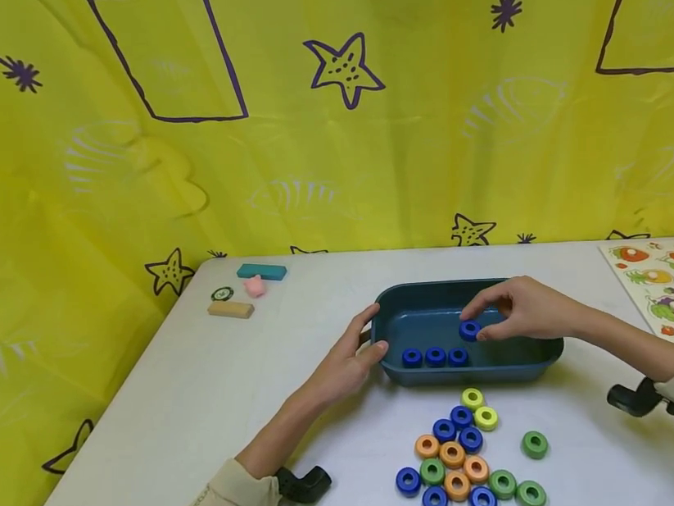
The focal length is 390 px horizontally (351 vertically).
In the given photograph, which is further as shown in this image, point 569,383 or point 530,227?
point 530,227

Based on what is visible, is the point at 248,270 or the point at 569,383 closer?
the point at 569,383

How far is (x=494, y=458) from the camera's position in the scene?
0.423 meters

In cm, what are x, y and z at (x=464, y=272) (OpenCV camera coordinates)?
(22.0, 3.8, 64.5)

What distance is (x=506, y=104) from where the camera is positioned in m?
0.511

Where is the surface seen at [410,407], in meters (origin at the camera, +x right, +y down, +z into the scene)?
(0.096, 0.221, 0.493)

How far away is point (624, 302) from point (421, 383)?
13.42 inches

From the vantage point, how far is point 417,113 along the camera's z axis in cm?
54.0

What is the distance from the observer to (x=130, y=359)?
0.650m

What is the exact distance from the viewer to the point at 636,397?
14.22 inches

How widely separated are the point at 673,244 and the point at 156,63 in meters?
0.851

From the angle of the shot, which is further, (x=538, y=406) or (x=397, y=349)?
(x=397, y=349)

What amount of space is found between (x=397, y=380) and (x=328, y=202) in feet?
1.132

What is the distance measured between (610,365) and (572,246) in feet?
0.863

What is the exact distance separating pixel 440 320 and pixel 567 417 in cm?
21.2

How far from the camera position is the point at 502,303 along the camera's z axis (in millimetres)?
475

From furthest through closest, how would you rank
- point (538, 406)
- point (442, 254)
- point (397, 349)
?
point (442, 254), point (397, 349), point (538, 406)

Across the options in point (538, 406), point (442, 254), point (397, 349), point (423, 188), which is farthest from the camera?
point (442, 254)

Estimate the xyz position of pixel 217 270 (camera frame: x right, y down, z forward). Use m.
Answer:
(-0.229, 0.038, 0.790)

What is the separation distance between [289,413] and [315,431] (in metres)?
0.085

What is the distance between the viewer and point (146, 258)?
28.87 inches

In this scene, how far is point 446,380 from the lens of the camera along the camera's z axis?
502mm

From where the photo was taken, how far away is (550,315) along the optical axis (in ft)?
1.324
